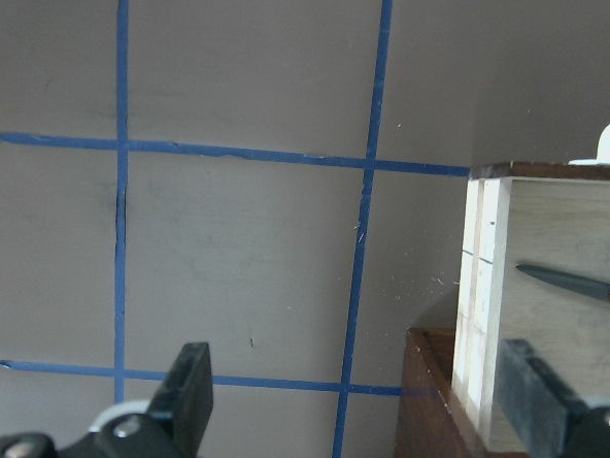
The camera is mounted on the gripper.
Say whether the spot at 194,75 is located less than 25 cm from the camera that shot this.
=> Nope.
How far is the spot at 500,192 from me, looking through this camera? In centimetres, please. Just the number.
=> 31.1
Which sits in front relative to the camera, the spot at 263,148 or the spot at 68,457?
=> spot at 68,457
